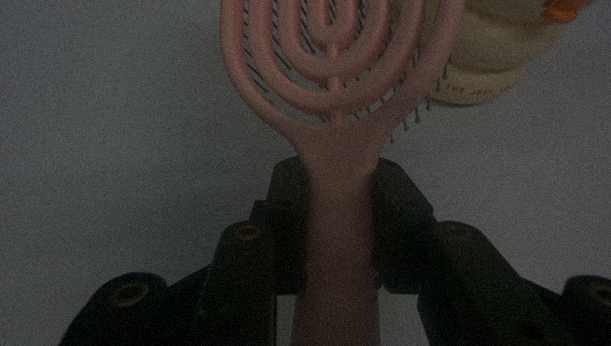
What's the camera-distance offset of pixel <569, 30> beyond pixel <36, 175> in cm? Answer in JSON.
{"result_cm": 10.5}
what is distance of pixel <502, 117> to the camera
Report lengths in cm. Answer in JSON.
{"result_cm": 21.3}
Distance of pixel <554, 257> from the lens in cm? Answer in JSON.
{"result_cm": 17.1}
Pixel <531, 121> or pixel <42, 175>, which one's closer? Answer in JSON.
{"result": "pixel <42, 175>"}
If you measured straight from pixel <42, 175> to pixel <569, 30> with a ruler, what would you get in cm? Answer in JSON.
{"result_cm": 39.8}
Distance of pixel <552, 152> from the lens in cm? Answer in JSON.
{"result_cm": 20.4}
